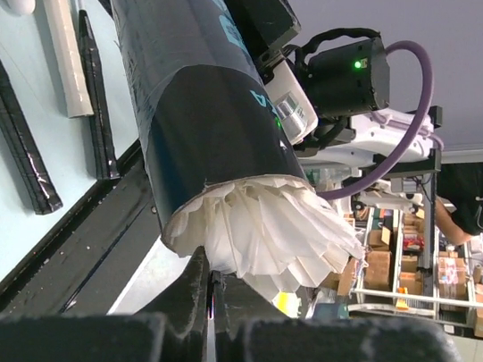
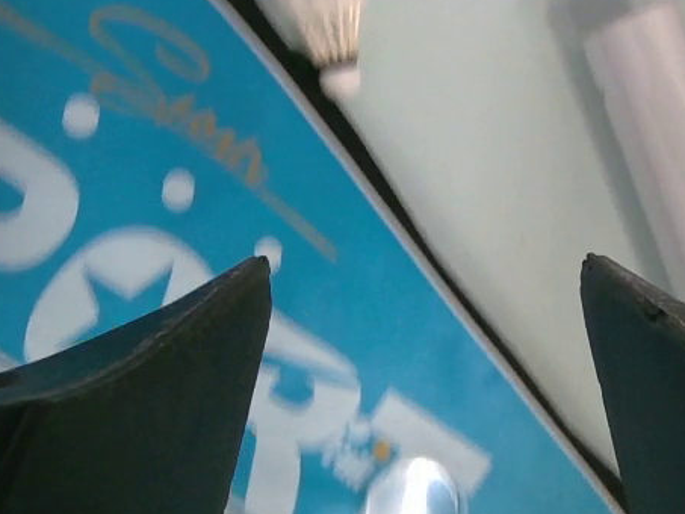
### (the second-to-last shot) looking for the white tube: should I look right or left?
Left.

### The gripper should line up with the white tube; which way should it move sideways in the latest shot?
Right.

